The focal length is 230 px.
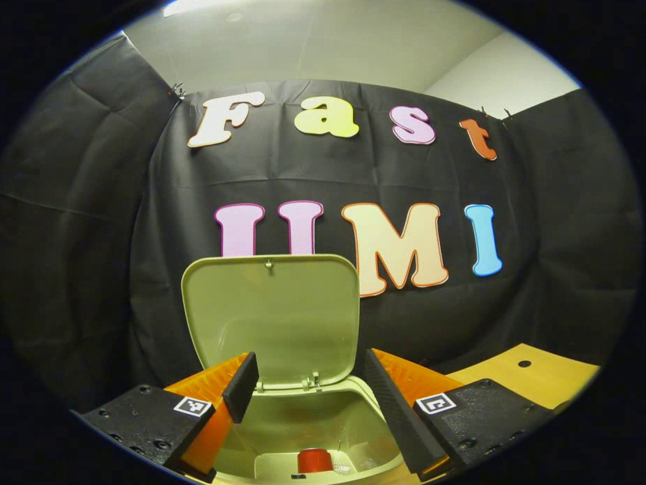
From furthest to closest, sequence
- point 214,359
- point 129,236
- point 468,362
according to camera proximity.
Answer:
point 468,362 > point 129,236 > point 214,359

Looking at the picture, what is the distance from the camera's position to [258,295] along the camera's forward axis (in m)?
0.19

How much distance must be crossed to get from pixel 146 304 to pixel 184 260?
0.23m

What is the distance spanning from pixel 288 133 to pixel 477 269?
0.82 m

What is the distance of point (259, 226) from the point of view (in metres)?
0.58

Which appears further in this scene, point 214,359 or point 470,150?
point 470,150

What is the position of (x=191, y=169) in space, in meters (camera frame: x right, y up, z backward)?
(-0.417, 0.267, -0.579)

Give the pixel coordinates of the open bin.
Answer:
(312,436)

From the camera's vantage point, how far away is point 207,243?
0.56 metres

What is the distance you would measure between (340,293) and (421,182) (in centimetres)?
61.0

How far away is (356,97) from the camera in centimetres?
68.1

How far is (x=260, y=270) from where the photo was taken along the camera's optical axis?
19.1cm

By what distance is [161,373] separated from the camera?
18.94 inches

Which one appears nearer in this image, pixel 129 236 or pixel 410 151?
pixel 129 236

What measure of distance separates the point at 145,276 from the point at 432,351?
98.8 centimetres

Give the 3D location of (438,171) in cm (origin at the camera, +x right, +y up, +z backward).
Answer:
(40.6, 28.2, -65.9)

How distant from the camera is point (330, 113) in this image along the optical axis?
66.0 centimetres

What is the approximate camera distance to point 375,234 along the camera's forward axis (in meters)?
0.62
